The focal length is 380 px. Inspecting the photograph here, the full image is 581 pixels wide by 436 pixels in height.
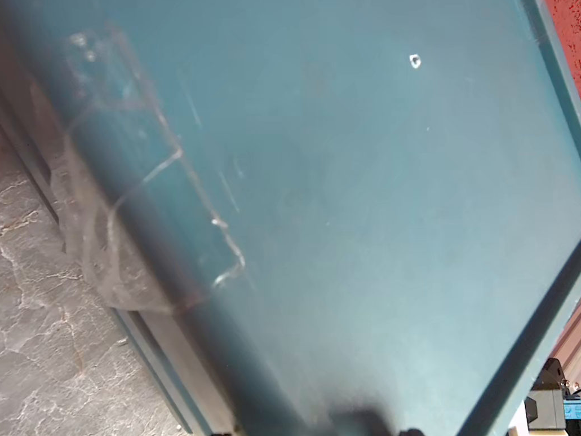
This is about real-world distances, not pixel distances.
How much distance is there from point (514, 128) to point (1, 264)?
0.290 m

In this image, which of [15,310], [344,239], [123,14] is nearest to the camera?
[123,14]

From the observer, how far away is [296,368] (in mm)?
85

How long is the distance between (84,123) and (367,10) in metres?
0.088

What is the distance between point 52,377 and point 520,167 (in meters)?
0.284

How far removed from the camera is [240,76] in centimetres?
8.8

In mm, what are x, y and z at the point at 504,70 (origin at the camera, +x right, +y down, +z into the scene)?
(88, -56, 153)

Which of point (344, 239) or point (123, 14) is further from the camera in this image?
point (344, 239)

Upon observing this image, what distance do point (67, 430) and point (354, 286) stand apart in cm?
24.0

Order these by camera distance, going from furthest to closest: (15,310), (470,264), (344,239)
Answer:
1. (15,310)
2. (470,264)
3. (344,239)

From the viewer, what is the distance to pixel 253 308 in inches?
3.12

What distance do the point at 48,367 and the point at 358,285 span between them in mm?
234

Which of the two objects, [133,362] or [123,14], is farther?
[133,362]

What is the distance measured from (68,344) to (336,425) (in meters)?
0.224

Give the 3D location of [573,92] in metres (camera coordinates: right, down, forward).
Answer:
(0.133, -0.055, 0.171)

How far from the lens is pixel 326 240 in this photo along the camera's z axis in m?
0.096

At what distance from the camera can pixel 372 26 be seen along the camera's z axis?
0.117 meters

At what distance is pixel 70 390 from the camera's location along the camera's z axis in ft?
0.812

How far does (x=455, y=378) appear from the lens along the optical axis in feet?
0.369

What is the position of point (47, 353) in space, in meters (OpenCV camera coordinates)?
(-0.152, 0.080, 0.246)

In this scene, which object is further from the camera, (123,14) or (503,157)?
(503,157)

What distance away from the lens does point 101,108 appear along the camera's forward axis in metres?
0.067

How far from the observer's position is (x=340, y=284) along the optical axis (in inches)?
3.79
